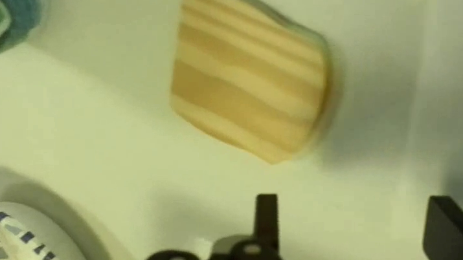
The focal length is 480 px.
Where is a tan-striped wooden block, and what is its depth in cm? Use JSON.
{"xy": [247, 79], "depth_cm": 20.0}
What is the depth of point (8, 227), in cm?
29.7
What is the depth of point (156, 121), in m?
0.243
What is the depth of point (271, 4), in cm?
18.2
